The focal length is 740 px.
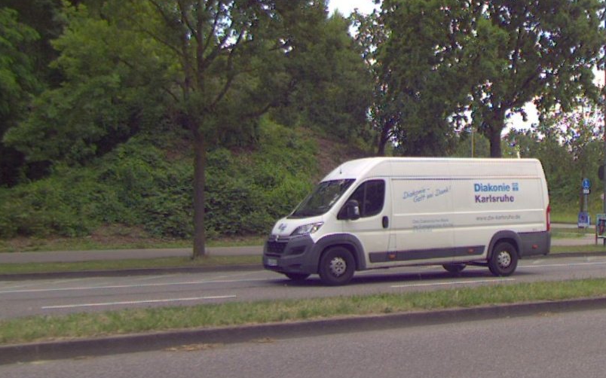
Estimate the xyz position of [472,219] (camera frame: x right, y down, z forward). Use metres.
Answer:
(3.62, 0.62, 15.47)

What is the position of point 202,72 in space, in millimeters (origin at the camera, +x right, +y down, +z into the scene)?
(-2490, -2833, 19274)

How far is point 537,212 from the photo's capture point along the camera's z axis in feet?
53.1

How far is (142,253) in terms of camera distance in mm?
19568

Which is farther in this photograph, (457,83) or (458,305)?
(457,83)

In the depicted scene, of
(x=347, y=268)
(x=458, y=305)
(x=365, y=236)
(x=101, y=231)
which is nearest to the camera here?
(x=458, y=305)

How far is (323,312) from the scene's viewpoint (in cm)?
782

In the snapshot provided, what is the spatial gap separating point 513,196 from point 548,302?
23.6 feet

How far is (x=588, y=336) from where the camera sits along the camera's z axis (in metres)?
7.21

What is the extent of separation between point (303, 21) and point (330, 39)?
1.96 metres

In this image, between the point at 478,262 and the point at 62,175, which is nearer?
the point at 478,262

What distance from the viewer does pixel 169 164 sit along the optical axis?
28578 mm

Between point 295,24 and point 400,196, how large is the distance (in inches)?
353

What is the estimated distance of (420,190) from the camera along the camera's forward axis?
1495cm

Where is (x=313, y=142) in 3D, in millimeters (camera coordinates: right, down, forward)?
(582, -2122, 35327)

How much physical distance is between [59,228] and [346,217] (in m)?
12.9

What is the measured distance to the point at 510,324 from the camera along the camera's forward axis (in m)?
7.72

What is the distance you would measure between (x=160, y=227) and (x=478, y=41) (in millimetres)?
12275

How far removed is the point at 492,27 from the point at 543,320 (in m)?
12.9

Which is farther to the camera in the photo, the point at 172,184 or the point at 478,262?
the point at 172,184

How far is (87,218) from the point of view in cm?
2498

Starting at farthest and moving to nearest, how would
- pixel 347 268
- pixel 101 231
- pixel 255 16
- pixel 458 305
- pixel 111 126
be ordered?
pixel 111 126 → pixel 101 231 → pixel 255 16 → pixel 347 268 → pixel 458 305

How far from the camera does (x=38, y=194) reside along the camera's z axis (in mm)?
25607
